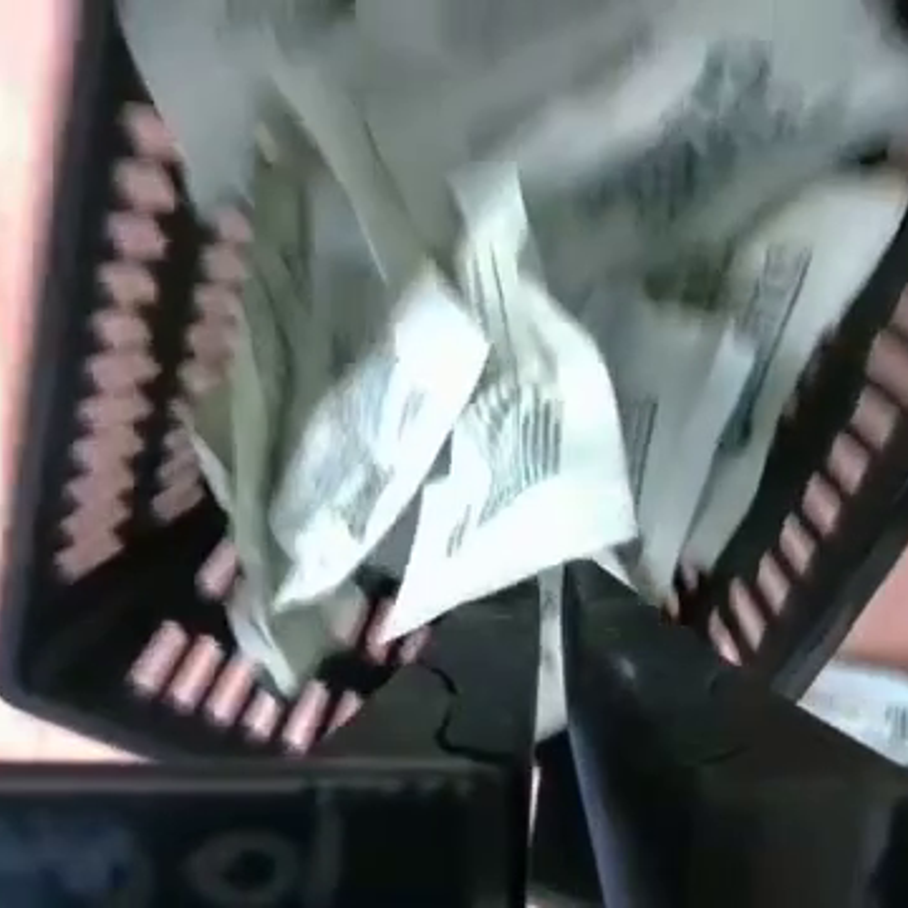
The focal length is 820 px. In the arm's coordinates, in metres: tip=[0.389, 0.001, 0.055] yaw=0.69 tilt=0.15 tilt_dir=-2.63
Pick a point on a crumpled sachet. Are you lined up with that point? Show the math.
Crumpled sachet: at (477, 467)
Where the gripper would land: (574, 475)
Offset right in the image ~ -0.012 m
Offset up in the image ~ 0.015 m
Image right, in the arm's axes = (cos(yaw), sin(yaw)) = (cos(0.69), sin(0.69)) = (0.771, 0.637)
Image up, in the arm's axes = (-sin(yaw), cos(yaw)) = (-0.637, 0.771)
Move = offset right * image right + offset up * image up = -0.012 * (0.771, 0.637) + 0.015 * (-0.637, 0.771) = (-0.019, 0.004) m
New position = tip + move = (0.389, 0.001) + (-0.019, 0.004) = (0.370, 0.005) m
Distance to move = sqrt((-0.019)**2 + 0.004**2) = 0.019 m
Lined up (within 0.02 m)? 0.019 < 0.02, so yes
